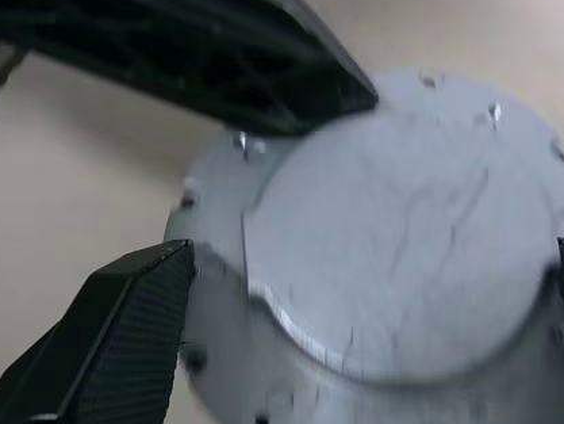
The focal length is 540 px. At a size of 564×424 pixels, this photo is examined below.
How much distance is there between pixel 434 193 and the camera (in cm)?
10.5

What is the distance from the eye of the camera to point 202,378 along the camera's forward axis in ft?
0.32

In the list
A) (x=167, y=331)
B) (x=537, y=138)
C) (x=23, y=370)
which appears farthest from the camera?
(x=537, y=138)

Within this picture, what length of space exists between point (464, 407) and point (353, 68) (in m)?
0.07

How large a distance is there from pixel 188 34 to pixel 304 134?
0.111 ft

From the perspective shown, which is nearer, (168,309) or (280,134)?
(168,309)

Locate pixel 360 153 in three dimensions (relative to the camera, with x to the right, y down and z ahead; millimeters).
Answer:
(16, -12, 110)

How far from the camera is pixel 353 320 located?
9.5 centimetres

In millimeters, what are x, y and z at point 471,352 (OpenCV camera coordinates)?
(33, 24, 91)

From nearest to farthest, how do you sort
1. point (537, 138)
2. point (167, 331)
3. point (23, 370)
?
point (23, 370) < point (167, 331) < point (537, 138)

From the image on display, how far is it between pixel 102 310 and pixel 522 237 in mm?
73

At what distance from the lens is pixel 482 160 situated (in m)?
0.11

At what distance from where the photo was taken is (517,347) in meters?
0.09

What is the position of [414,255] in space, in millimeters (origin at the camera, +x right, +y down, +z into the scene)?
(25, 8, 99)

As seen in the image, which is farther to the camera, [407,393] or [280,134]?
[280,134]

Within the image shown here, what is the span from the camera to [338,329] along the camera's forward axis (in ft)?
0.31

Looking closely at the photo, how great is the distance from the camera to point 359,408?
9.0 centimetres

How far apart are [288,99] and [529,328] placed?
6.3cm

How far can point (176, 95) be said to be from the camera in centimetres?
10.5

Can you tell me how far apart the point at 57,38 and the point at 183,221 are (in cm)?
4.0

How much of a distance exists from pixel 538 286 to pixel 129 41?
0.09 metres

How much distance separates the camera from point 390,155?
10.9cm
